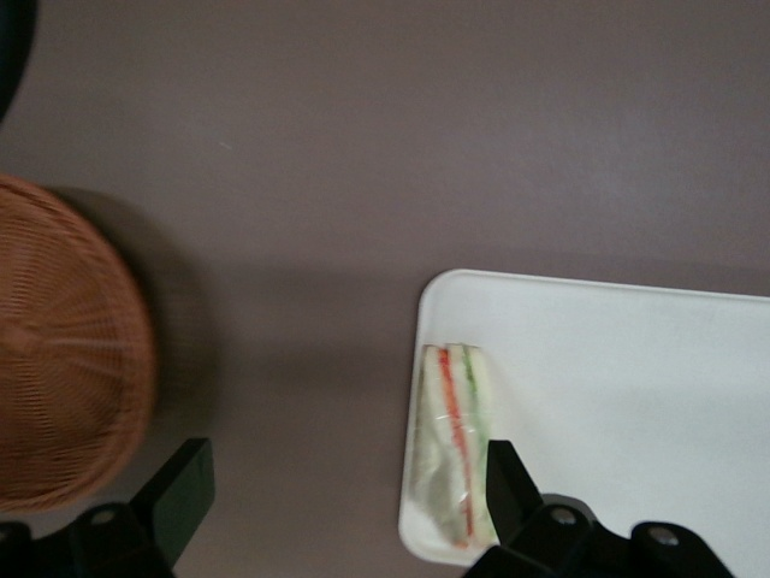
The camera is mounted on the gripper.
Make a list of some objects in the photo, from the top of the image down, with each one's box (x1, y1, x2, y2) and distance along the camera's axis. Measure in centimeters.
1. brown wicker basket: [0, 176, 155, 512], 41.7 cm
2. white tray: [399, 270, 770, 578], 38.5 cm
3. wrapped sandwich: [413, 344, 496, 549], 38.9 cm

